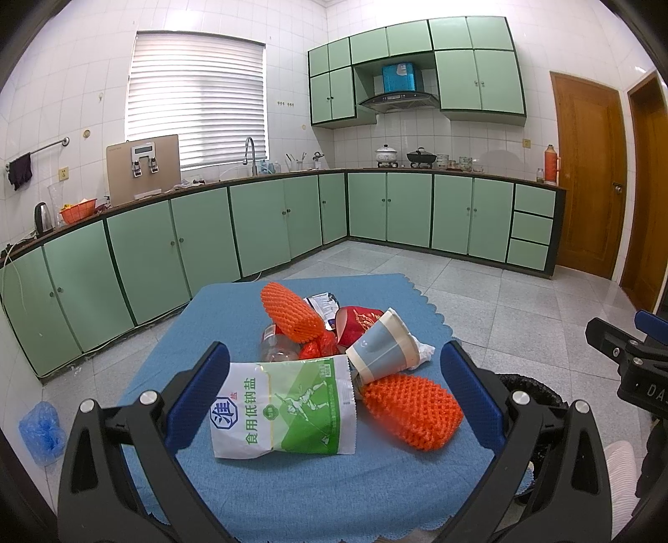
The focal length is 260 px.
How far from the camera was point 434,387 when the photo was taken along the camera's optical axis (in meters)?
0.26

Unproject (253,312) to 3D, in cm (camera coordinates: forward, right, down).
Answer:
(51.9, -17.5, 8.1)

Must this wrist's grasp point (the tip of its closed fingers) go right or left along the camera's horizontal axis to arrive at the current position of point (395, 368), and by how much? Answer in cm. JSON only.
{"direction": "right", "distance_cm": 7.0}

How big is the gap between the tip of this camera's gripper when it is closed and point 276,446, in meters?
0.17

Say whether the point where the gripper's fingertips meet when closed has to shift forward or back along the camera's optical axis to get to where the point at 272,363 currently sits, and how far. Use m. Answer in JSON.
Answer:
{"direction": "forward", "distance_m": 0.136}

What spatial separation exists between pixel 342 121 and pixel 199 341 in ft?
9.17

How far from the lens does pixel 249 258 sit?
181.1cm

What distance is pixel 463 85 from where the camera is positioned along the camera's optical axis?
1.55 m

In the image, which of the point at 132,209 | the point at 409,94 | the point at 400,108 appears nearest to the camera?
the point at 132,209

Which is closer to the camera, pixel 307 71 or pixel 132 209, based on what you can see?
pixel 132 209

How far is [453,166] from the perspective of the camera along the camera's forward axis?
1995 mm

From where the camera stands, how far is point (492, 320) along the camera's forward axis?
4.082ft

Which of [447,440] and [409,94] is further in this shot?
[409,94]

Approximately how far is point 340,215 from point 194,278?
158.1 cm

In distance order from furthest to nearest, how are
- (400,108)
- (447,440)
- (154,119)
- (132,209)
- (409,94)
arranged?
(400,108) > (409,94) > (154,119) > (132,209) > (447,440)

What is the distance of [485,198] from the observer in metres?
1.77

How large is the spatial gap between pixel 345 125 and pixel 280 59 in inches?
44.83

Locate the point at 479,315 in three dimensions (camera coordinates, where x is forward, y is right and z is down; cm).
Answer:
(130.1, 82.1, 23.9)

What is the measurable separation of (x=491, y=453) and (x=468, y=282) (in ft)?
5.56

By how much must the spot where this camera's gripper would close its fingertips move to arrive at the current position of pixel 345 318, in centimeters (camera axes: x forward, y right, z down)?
(19.3, 1.1, 2.2)

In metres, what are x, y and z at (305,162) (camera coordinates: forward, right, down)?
(2.702, -0.345, -1.260)

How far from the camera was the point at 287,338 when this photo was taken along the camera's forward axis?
33.9 cm

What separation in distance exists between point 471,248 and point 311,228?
1.43 meters

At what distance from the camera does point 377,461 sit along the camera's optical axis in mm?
217

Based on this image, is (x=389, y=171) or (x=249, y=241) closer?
(x=249, y=241)

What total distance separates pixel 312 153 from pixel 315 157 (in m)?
0.07

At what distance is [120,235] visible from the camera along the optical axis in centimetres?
103.9
